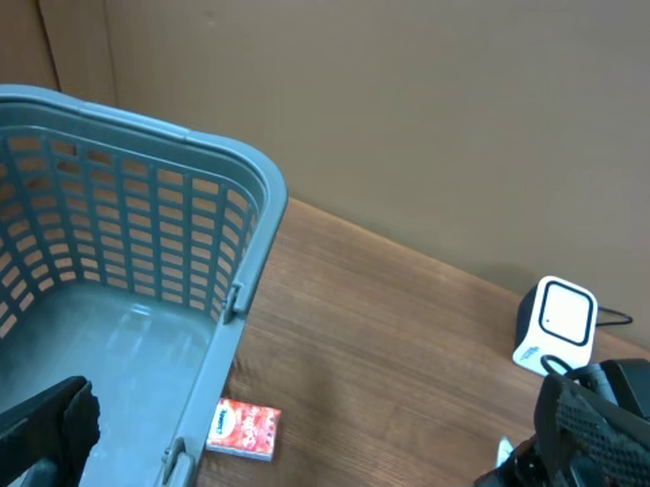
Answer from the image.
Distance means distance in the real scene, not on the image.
The point at (x=337, y=232) lies at a distance from the point at (x=142, y=367) of about 376 mm.
From the camera, the point at (x=378, y=338) is more distant than the point at (x=157, y=379) by 125 mm.
Of the point at (x=337, y=232) and the point at (x=142, y=367), the one in front from the camera's view is the point at (x=142, y=367).
Measured point to point, the point at (x=157, y=379) and the point at (x=378, y=338) are 295 mm apart.
Given the point at (x=344, y=126) and the point at (x=405, y=397), the farther one from the lens is the point at (x=344, y=126).
The camera is separated from the point at (x=446, y=288) by 712 mm.
